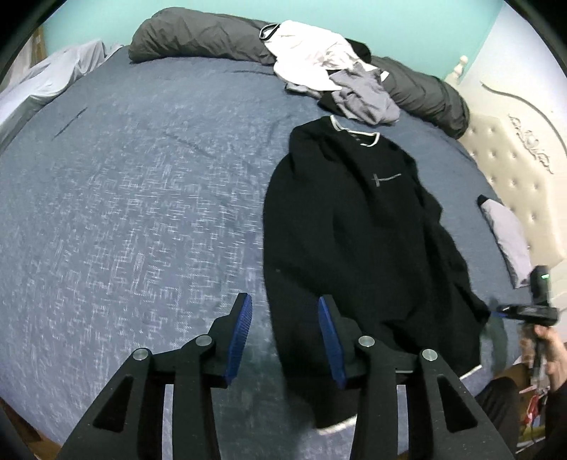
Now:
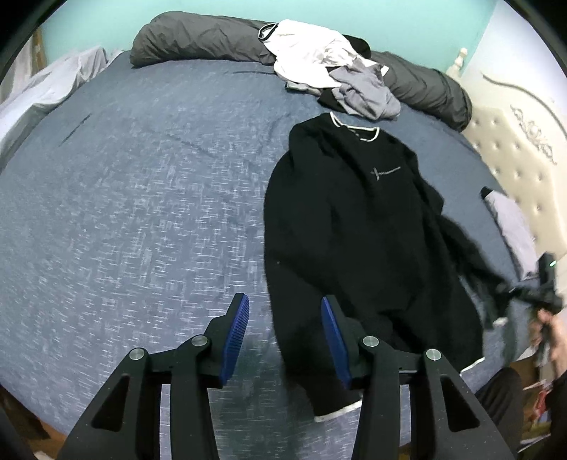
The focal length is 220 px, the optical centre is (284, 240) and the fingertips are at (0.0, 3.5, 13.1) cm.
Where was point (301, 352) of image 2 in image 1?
[302, 364]
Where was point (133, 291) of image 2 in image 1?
[125, 298]
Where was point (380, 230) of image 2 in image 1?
[380, 237]
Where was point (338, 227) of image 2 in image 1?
[340, 234]
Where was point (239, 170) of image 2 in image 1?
[237, 172]
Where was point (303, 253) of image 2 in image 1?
[304, 262]
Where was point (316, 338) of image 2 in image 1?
[317, 352]
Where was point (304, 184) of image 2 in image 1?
[305, 189]
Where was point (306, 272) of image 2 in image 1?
[306, 281]
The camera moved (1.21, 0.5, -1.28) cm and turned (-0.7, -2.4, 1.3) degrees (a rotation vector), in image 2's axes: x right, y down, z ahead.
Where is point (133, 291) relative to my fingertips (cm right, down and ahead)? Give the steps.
Match in image 1: (125, 298)
Lens distortion: too large to triangulate
Depth ~ 21.4 cm
Right of the camera ~ -18.1 cm
Down from the camera ~ 6.2 cm
From the fingertips = (right, down, depth) - fingertips = (-18.1, 6.2, 21.4) - (0.0, 3.5, 13.1) = (-18.1, 2.7, 8.3) cm
Is that point where the fingertips would close? no
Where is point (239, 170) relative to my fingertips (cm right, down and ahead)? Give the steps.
Match in image 1: (237, 172)
Lens distortion: small
Without the rotation = (237, 172) rotated by (0.7, 2.4, -1.3) degrees = (245, 171)
Disparity in x = 245 - 239 = 6 px, too small to triangulate
Depth ~ 34.3 cm
Right of the camera ~ -7.3 cm
Down from the camera ~ -11.5 cm
From the fingertips = (right, down, depth) - fingertips = (-7.3, -11.5, 34.3) - (0.0, 3.5, 13.1) = (-7.3, -15.0, 21.2) cm
Is that point where the fingertips would close? no
